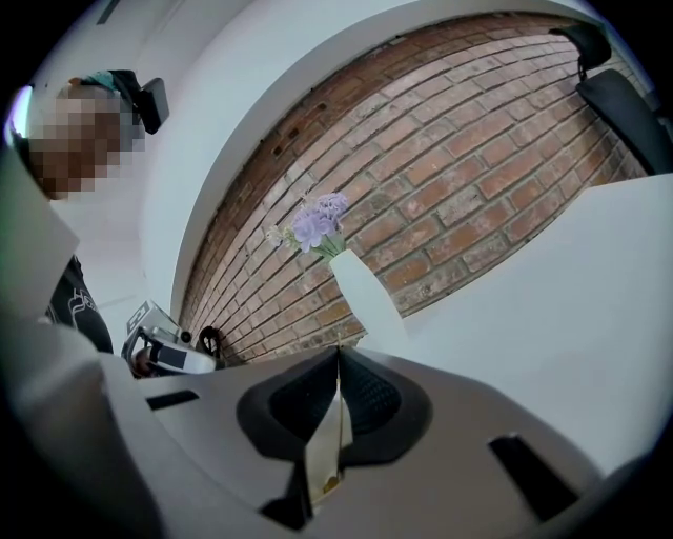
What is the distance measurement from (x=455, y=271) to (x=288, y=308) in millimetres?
518

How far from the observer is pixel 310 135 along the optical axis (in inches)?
15.31

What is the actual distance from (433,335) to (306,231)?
0.966ft

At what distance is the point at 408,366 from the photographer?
71 millimetres

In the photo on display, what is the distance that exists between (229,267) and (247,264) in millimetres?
142

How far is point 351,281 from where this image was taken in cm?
28.4

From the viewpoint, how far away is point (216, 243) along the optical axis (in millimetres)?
653

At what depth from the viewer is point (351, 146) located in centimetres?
35.7

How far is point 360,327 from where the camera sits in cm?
44.6

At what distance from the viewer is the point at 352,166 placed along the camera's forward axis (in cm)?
36.8

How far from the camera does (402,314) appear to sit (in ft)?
1.280

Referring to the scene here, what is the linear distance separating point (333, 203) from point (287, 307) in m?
0.420

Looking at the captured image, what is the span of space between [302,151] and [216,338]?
1148 mm

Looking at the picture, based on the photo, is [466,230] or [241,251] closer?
[466,230]

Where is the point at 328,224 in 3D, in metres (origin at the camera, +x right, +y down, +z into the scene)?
(-0.016, -0.070, 0.245)

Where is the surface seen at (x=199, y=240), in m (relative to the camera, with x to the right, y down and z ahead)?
(-0.684, -0.140, 0.626)

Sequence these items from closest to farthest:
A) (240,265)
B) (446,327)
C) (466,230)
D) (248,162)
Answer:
(446,327) < (466,230) < (248,162) < (240,265)

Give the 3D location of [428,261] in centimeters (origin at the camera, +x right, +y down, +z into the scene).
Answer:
(21.1, -1.7, 34.5)

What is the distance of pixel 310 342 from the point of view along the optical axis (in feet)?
1.739

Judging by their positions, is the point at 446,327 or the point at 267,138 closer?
the point at 446,327

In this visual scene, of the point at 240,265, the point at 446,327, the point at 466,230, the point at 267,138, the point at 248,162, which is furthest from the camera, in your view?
the point at 240,265

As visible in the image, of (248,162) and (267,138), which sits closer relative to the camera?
(267,138)

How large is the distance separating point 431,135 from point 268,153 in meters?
0.501
